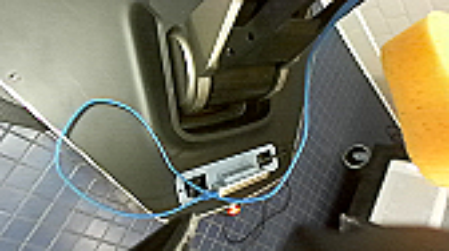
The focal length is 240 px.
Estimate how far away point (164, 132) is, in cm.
36.9
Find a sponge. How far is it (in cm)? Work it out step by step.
Pixel: (415, 52)
Edge pixels: (415, 25), (415, 164)
Size in the image = 164 - 25 = 139 px
Actual size ≈ 17.1 cm
Distance from the camera = focal length * actual size / size in the image = 240 * 17.1 / 139 = 29.5 cm
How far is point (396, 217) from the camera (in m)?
0.955
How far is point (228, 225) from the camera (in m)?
0.889
